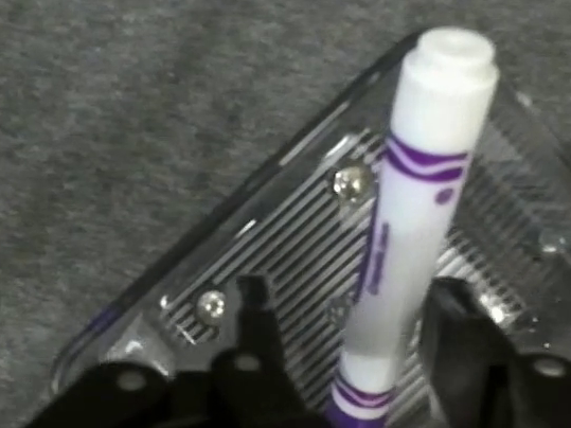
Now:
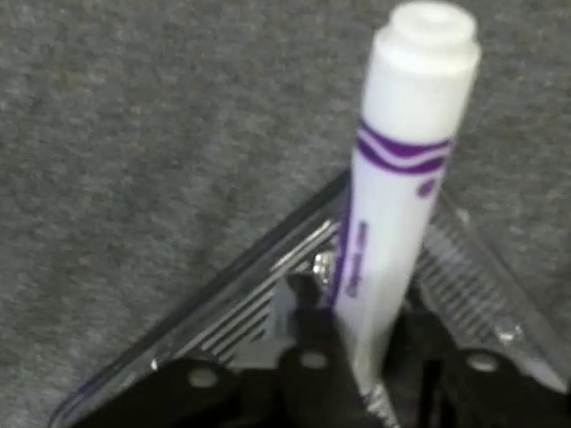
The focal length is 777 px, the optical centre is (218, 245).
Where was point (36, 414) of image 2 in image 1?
[19, 354]
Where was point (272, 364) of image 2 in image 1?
on the gripper
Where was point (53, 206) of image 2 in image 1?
[35, 125]
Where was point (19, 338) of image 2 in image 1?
out of view
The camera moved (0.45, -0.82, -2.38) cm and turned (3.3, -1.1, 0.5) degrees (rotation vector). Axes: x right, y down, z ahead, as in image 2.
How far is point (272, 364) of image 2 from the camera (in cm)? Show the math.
Same point in image 1: it moves with the camera, so can't triangulate
Depth by eye ≈ 13.7 cm
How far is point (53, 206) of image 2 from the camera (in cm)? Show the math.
Same point in image 1: (35, 125)
Lens distortion: small
Without the rotation = (35, 125) rotated by (-3.3, 1.1, -0.5) degrees = (51, 172)
Shift in y = 172 − 206 = -34 px
Pixels from centre = 172 − 245 = -73 px
Depth = (focal length × move down − pixels from centre × move ahead) / shift = (777 × (-0.82) − (-73) × (-2.38)) / (-34) = (-637.14 − 173.74) / (-34) = -810.88 / (-34) = 23.8 cm
